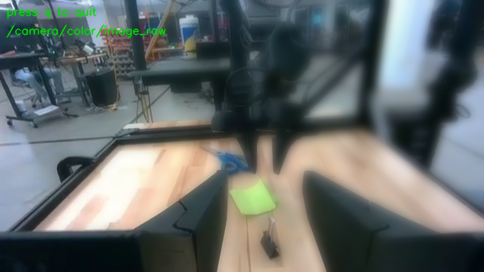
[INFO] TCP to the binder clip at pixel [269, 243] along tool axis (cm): 17.8
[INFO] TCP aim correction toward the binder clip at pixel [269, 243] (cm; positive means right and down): 2.5, 20.3
